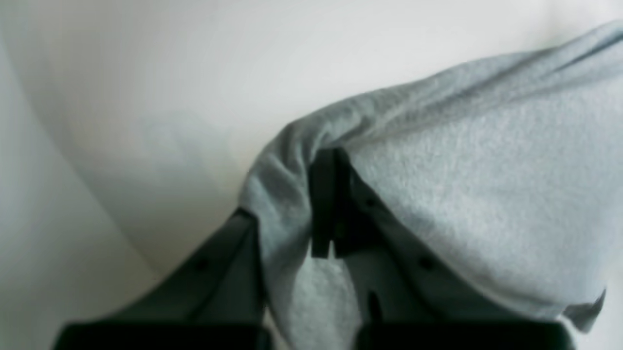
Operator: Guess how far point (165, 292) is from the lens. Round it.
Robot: 0.06m.
